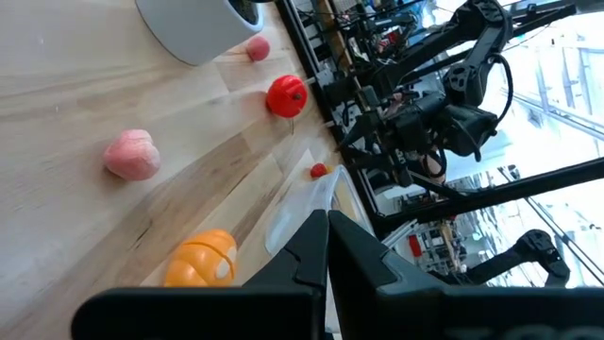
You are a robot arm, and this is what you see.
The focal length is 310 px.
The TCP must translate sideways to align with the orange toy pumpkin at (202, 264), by 3.0 inches to the left.
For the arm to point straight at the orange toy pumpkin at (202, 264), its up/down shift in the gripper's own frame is 2.7 inches down.
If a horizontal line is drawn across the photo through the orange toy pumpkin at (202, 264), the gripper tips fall above it.
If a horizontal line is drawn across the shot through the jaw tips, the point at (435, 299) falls below it.
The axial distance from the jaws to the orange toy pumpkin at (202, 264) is 2.8 inches.
